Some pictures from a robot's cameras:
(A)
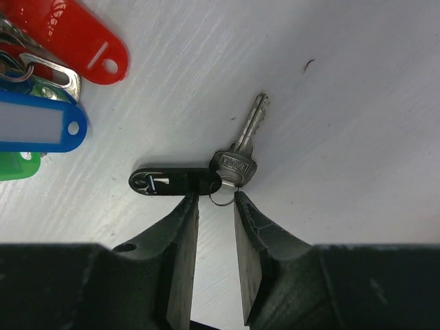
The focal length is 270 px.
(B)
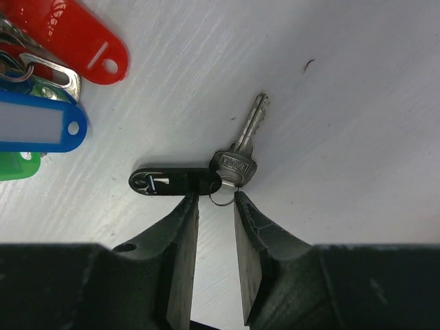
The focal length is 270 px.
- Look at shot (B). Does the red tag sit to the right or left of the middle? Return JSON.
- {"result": "left"}
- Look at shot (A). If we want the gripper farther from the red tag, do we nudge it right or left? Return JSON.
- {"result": "right"}
